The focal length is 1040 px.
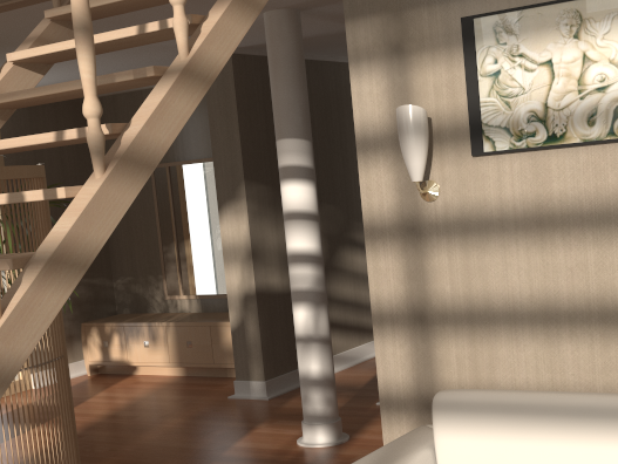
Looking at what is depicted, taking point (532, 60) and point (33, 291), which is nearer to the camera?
point (33, 291)

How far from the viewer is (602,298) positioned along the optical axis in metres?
3.54

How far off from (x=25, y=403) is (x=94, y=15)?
4588mm

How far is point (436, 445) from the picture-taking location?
339cm

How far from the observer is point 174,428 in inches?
257

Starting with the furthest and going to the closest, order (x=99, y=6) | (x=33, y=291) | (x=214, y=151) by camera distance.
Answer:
(x=214, y=151) > (x=99, y=6) > (x=33, y=291)

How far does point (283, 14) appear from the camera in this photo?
565cm

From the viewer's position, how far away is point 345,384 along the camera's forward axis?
7.38 meters

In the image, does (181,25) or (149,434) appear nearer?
(181,25)

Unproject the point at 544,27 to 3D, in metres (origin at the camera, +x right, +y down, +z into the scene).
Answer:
(0.80, -0.69, 3.55)

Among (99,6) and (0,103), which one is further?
(99,6)

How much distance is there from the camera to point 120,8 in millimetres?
3900

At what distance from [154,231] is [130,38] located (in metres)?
5.57

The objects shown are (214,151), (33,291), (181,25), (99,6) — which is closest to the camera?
(33,291)

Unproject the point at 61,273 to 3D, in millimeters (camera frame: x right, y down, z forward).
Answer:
(-641, 108, 2693)

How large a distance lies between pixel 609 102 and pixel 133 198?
161cm

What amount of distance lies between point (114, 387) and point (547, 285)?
17.1 ft

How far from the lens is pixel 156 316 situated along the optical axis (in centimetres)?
871

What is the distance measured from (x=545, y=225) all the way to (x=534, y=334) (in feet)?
1.29

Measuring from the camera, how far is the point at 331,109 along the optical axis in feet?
26.6

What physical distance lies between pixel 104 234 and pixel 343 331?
211 inches

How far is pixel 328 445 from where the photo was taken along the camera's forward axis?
5.72 meters

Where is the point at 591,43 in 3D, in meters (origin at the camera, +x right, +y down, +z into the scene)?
(0.93, -0.62, 3.47)
